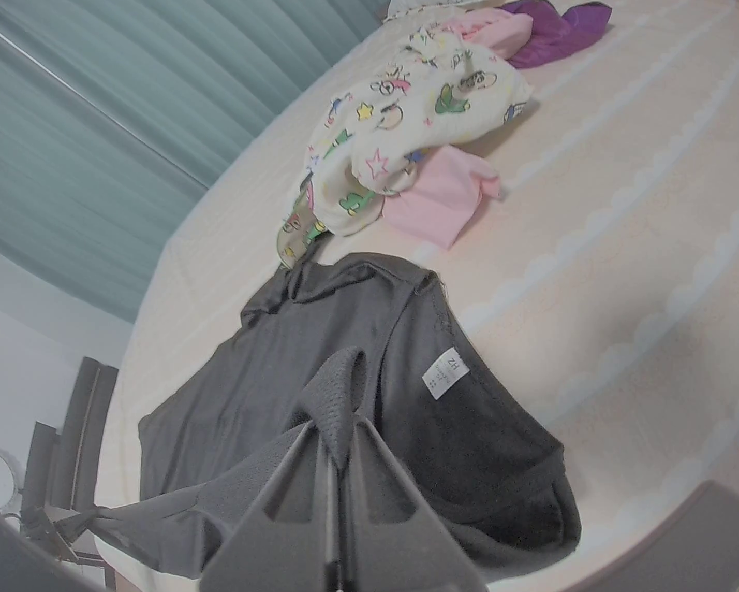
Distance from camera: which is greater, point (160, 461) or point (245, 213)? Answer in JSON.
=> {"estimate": "point (245, 213)"}
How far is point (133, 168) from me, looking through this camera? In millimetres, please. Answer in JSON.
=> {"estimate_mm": 1103}
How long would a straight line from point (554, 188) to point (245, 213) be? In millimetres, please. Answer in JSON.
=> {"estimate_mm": 574}
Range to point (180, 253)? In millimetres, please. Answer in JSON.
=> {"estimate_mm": 819}
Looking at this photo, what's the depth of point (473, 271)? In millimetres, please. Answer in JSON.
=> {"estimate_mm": 202}
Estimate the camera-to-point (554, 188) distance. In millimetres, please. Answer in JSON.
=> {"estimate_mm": 186}
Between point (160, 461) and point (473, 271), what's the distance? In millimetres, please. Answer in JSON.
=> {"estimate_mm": 502}
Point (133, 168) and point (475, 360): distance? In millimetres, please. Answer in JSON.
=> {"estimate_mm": 1885}
